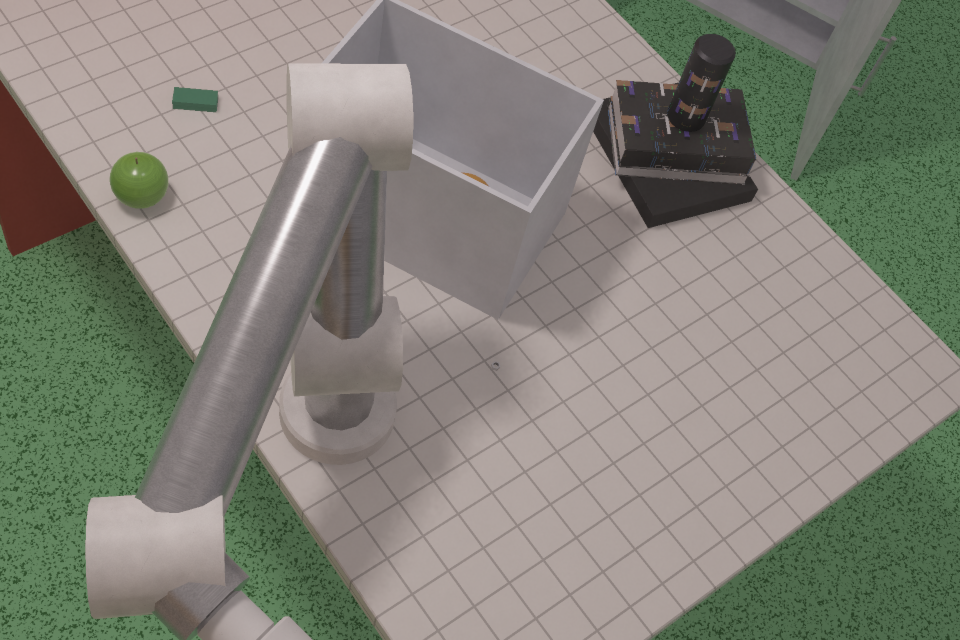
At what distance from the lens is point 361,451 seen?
1359mm

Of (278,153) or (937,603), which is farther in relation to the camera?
(937,603)

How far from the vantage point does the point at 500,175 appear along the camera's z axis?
1.616 meters

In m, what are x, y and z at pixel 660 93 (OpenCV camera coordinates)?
(0.245, -0.307, 1.652)

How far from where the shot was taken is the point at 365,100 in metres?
1.107

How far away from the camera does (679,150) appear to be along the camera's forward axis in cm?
160.1

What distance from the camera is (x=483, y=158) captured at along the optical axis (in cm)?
160.6

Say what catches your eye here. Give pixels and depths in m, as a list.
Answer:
- book [673,144]: 1.605 m
- can [701,82]: 1.540 m

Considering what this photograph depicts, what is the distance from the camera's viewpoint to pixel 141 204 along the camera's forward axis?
4.893 ft

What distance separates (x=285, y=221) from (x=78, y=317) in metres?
1.222

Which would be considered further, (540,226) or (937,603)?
(937,603)

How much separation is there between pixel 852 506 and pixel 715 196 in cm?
83.9

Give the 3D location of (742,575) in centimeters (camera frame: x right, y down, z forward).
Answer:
(45.2, 44.0, 210.0)

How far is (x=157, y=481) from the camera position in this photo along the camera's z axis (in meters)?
1.029

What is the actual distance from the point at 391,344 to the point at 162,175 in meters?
0.440

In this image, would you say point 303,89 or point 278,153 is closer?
point 303,89

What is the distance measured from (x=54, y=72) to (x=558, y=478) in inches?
33.77

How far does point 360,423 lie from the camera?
137.0 cm
